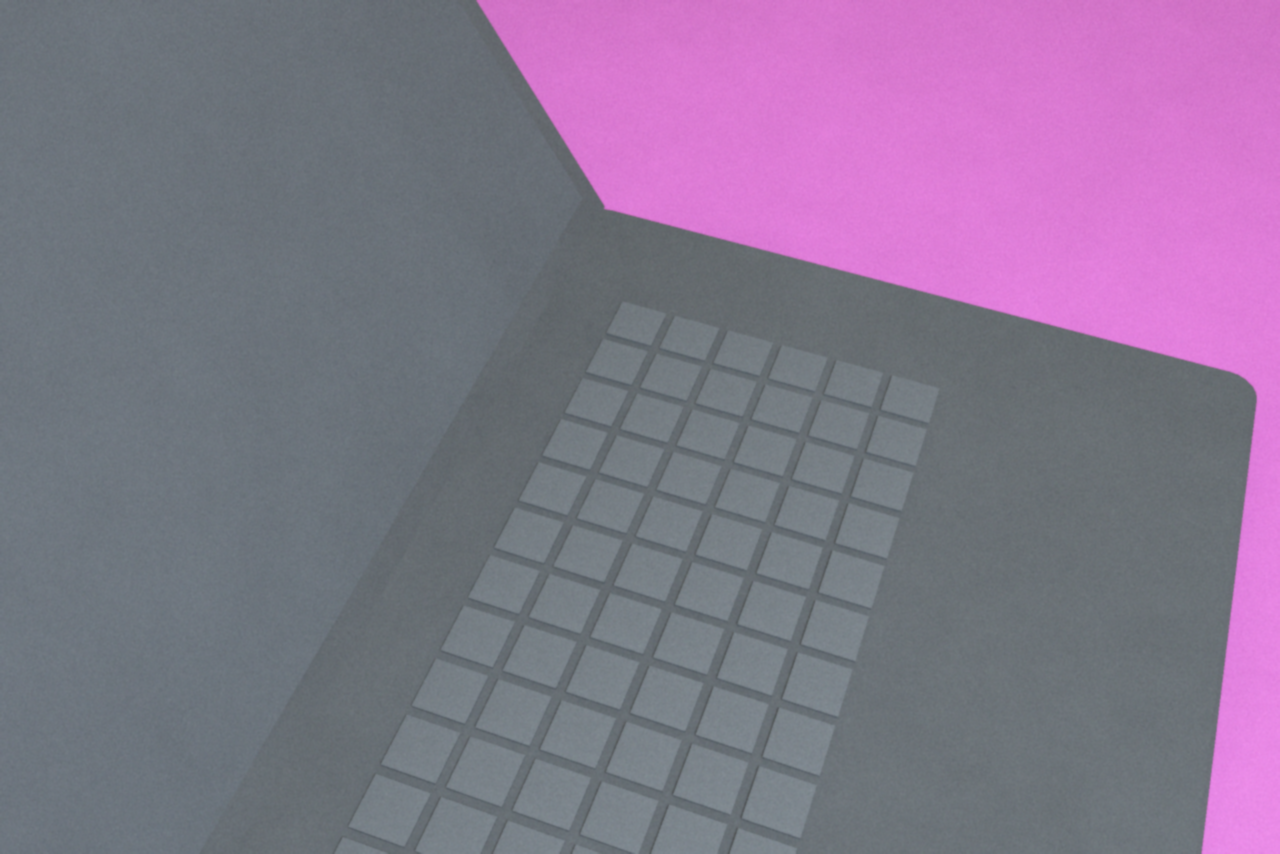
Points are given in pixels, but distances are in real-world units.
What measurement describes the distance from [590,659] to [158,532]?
12.3 centimetres

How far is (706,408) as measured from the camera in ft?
1.599

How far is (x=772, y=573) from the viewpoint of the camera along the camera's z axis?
44.5 centimetres

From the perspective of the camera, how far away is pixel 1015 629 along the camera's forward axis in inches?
17.14

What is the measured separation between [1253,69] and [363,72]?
38.9 cm

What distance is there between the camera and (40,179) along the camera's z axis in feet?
1.179

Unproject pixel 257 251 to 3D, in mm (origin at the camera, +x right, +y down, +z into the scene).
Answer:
(-105, -48, 412)

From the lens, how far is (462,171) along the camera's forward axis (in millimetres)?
486

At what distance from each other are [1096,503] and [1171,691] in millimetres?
67

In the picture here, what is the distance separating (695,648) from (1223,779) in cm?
15.1

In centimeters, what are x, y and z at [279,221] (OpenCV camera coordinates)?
(-10.1, -5.7, 42.0)

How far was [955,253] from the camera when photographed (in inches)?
21.87

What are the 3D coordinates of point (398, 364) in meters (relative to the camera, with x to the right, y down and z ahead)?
(-0.073, -0.019, 0.453)

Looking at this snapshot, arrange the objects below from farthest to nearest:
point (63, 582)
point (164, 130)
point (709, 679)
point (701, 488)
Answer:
point (701, 488)
point (709, 679)
point (164, 130)
point (63, 582)

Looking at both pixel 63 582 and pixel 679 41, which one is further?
pixel 679 41

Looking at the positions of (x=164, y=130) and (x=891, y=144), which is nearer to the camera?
(x=164, y=130)

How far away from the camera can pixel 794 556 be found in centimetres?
44.9

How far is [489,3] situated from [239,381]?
0.999 feet

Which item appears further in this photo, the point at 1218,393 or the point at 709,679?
the point at 1218,393

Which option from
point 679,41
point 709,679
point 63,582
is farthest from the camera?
point 679,41

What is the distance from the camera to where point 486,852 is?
387 millimetres

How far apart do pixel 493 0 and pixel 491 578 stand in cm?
31.2

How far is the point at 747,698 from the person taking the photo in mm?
417
